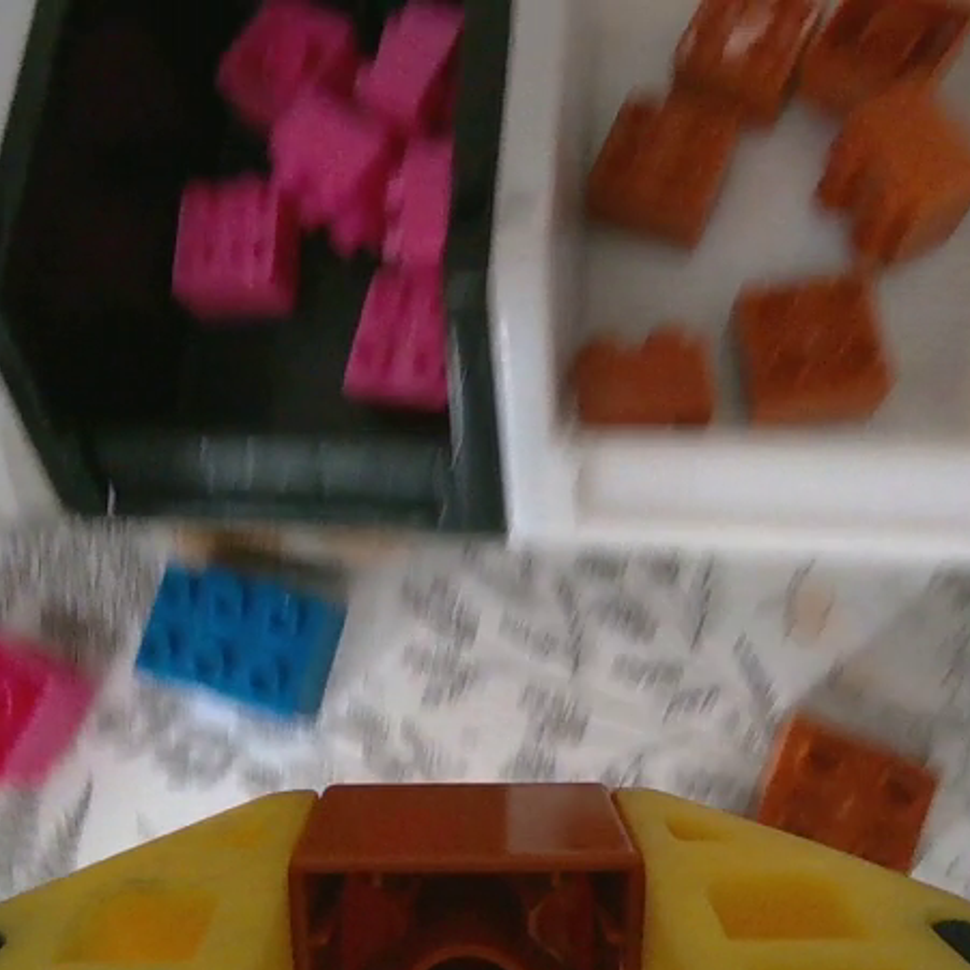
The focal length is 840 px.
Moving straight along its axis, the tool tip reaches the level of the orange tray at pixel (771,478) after 9.3 cm.
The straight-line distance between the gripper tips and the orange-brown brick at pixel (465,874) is 1.7 cm.
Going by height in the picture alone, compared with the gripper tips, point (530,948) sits lower.
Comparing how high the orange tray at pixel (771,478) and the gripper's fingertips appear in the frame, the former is higher.
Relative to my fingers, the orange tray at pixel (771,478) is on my right.
